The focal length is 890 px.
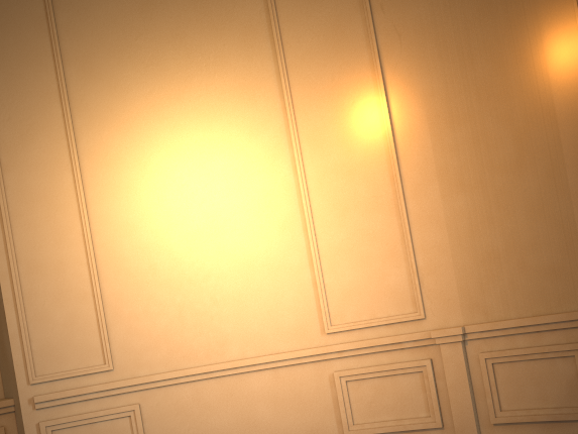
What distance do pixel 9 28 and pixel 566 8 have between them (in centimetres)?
372

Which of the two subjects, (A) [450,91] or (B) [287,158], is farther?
(B) [287,158]

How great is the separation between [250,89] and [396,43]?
3.51ft

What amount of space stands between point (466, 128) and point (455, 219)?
56 cm

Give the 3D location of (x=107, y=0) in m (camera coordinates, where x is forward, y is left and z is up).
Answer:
(6.45, 1.28, 1.52)

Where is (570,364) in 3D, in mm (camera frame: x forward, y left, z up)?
(5159, -1635, -859)

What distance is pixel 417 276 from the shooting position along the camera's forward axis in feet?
18.9

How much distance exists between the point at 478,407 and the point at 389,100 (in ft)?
6.70

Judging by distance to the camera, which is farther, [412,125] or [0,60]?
[0,60]

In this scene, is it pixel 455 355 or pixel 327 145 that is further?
pixel 327 145

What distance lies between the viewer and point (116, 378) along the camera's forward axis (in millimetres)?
6162

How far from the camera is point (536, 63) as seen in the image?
5.24 meters

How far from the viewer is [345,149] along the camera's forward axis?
19.8 ft

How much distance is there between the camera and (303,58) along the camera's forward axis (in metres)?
6.16

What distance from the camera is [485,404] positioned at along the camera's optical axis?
5.52 metres

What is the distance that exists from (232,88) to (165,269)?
135cm

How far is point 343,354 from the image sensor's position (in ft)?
19.6

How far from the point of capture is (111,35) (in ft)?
21.1

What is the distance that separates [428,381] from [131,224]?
7.59 ft

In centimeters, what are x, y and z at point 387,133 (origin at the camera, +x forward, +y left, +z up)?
(587, -64, 54)

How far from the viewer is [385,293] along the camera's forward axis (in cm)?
588
